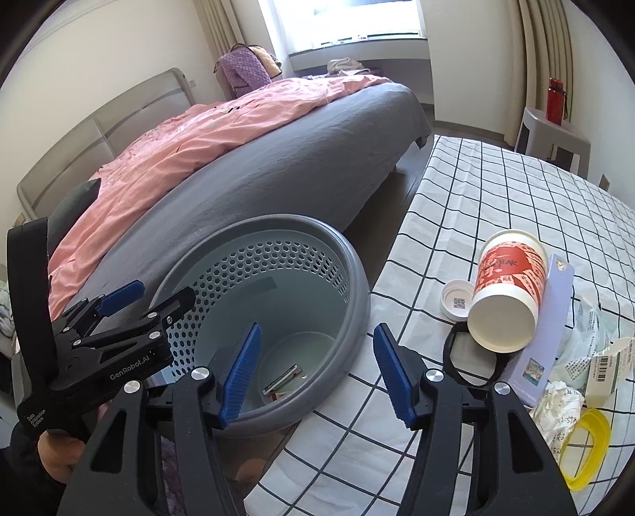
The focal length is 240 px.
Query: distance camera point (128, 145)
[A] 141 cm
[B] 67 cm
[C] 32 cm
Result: A
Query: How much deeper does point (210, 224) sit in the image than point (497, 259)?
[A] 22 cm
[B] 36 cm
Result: A
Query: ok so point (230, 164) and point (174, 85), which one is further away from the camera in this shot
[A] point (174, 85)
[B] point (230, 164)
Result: A
